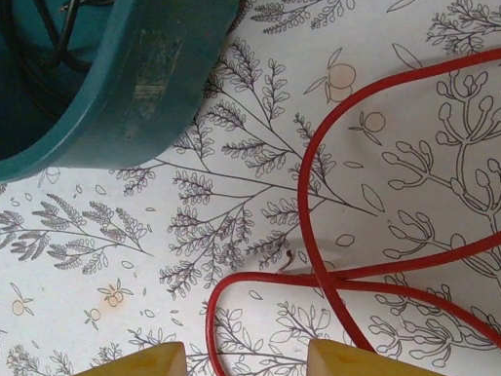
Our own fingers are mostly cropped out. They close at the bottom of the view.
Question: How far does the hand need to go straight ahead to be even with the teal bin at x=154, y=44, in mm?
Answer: The gripper's remaining advance to be level with the teal bin at x=154, y=44 is 45 mm.

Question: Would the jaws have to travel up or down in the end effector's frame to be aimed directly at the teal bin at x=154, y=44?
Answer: For pointing at the teal bin at x=154, y=44, the required vertical shift in the end effector's frame is up.

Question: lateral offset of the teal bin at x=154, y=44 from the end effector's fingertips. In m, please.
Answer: With respect to the gripper tips, the lateral displacement of the teal bin at x=154, y=44 is 0.025 m to the left.

